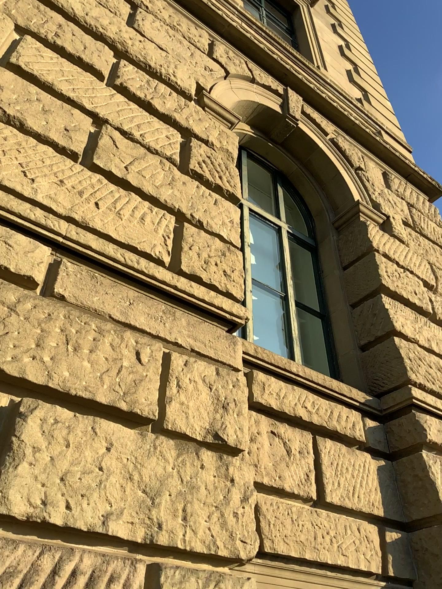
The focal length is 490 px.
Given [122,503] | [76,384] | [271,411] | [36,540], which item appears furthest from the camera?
[271,411]

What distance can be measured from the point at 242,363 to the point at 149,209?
116cm

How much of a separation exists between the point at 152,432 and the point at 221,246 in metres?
1.50

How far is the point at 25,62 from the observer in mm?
3100

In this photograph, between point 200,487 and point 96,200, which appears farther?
point 96,200

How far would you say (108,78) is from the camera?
12.0 feet

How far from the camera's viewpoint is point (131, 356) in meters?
2.36

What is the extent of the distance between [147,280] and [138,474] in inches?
43.5

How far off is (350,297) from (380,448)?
5.28 ft

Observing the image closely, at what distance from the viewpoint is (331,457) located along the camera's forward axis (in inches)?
133

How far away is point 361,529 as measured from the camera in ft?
10.3

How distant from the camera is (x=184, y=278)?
9.73 feet

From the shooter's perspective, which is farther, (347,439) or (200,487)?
(347,439)

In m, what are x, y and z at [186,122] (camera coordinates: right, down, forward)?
(-0.28, -1.37, 4.01)

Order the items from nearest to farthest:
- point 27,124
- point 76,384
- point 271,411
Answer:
point 76,384 → point 27,124 → point 271,411

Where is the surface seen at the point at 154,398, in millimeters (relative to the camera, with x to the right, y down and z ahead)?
(-313, 520, 2328)

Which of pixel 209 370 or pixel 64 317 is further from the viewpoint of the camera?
pixel 209 370

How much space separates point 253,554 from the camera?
2.25 m

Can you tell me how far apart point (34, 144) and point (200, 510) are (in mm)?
2120

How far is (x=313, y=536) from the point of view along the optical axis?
9.58 feet

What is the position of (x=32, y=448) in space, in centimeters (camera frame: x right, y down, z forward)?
(-70, 60, 184)

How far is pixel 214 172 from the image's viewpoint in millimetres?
3822

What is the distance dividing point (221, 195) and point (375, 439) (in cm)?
219
